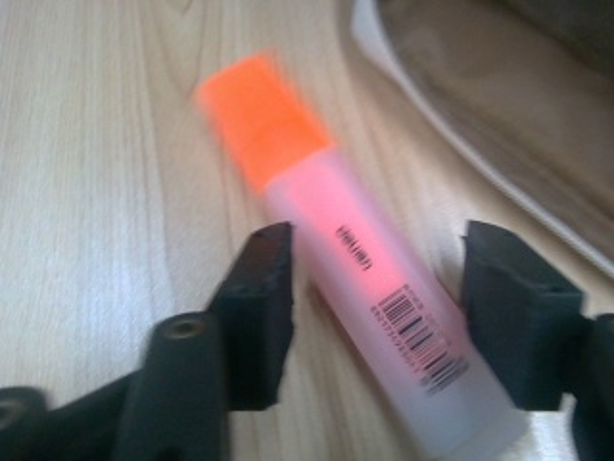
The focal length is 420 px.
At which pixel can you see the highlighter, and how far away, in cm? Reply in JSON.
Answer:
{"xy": [359, 279], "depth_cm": 9.7}

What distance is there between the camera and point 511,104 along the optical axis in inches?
4.60

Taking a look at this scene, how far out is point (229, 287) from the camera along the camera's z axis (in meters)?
0.07

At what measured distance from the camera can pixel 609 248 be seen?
102 mm

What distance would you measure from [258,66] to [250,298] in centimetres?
8.5

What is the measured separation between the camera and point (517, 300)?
0.07 metres

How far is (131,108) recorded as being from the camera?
0.14 metres

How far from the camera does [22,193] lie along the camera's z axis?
134 mm

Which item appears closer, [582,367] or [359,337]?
[582,367]

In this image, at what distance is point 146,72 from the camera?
14.7 centimetres

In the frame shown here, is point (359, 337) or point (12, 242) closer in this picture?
point (359, 337)

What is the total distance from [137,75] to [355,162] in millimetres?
82

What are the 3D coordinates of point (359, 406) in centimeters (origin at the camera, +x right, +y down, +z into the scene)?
(1.3, 4.3, 10.1)

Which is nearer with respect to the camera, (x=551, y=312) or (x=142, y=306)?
(x=551, y=312)

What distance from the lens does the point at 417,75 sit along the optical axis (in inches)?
4.67

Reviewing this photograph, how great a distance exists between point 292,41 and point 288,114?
4.3 cm

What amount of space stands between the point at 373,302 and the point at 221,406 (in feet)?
0.16

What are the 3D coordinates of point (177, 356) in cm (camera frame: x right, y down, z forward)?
(-1.9, 1.8, 6.2)
